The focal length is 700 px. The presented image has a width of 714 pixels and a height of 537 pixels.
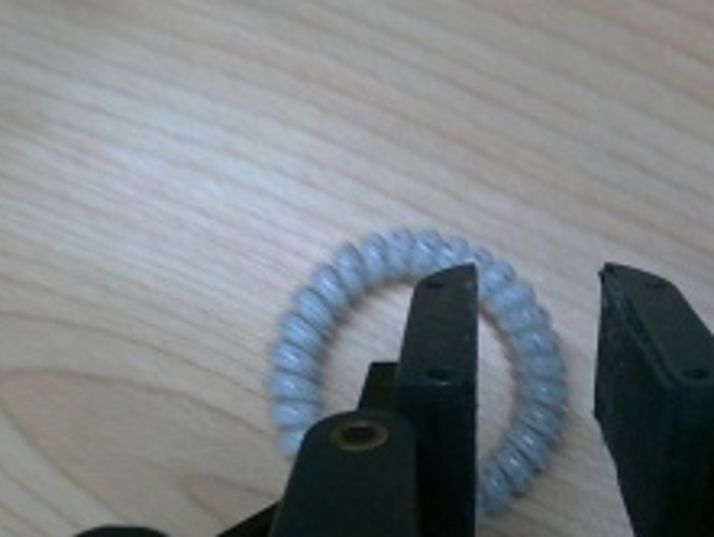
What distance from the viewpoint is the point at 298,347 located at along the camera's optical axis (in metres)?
0.123

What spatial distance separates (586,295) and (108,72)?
0.339 ft

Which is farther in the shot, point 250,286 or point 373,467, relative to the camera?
point 250,286

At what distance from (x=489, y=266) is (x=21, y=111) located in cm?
9.6

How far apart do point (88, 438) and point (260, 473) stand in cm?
3.0

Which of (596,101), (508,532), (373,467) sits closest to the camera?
(373,467)

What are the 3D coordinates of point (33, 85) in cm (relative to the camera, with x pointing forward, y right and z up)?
(15.0, -6.2, 3.6)

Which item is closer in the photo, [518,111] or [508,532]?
[508,532]

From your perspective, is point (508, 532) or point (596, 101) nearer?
point (508, 532)

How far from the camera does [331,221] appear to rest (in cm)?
13.5

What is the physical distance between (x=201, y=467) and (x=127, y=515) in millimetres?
14

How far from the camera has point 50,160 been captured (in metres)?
0.145

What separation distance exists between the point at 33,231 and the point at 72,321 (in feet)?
0.064

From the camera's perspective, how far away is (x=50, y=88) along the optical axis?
5.89 inches

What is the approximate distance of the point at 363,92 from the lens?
143 mm

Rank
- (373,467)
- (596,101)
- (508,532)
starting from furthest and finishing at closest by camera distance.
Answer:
1. (596,101)
2. (508,532)
3. (373,467)

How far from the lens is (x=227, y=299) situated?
0.437 feet

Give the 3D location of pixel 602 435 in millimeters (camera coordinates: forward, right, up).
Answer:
(117, 43, -29)

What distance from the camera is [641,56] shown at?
0.453 feet

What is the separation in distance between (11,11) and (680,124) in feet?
0.450

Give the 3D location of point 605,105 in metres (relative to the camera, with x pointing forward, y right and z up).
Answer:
(0.136, 0.050, 0.033)

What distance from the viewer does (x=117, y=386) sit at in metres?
0.131

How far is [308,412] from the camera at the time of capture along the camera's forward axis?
0.393 feet
